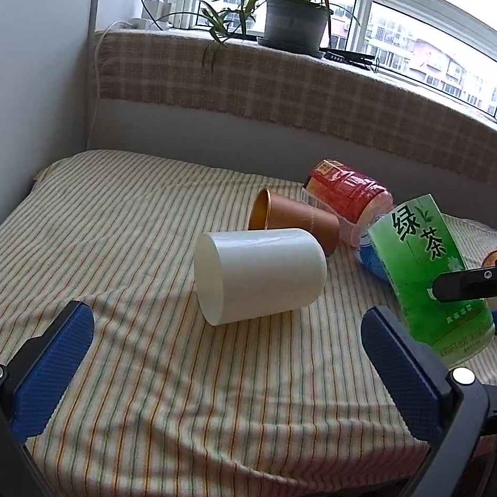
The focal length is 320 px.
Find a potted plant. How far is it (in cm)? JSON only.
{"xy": [294, 14], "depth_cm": 54.1}
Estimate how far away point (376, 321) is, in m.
0.094
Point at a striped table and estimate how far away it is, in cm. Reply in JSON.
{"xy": [145, 381], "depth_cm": 19.8}
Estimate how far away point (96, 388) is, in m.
0.185
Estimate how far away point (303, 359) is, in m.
0.235
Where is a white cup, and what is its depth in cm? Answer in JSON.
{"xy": [260, 274], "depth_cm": 22.7}
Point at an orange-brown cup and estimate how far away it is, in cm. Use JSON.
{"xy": [294, 219], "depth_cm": 30.7}
